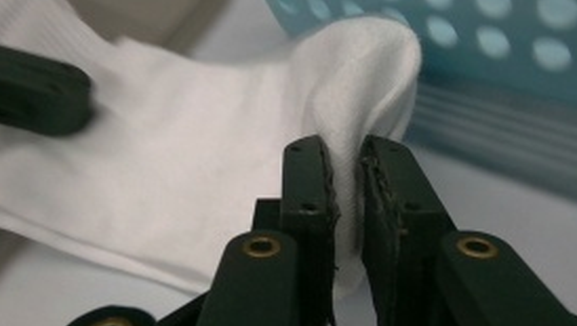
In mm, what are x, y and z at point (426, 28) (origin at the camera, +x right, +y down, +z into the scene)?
(40, -39, 131)

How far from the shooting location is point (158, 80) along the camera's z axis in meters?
0.184

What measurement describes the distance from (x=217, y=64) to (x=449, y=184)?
10.8 centimetres

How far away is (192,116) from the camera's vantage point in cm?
17.0

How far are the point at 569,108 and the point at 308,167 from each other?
0.085 metres

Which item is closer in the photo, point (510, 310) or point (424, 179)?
point (510, 310)

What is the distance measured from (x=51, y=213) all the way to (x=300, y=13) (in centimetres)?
11.4

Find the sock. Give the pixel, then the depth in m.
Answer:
[175, 135], 0.167 m

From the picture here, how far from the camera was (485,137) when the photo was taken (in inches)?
5.13

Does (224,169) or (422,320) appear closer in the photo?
(422,320)

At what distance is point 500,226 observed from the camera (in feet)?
0.382

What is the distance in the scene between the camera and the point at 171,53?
0.191m

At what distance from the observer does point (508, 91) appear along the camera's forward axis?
0.441 feet

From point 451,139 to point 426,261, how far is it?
6.9cm

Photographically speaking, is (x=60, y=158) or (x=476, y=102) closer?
(x=476, y=102)

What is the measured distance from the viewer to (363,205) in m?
0.097

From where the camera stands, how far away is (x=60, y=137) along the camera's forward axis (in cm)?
17.7

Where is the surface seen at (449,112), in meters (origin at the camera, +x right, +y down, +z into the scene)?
(0.050, -0.016, 0.139)
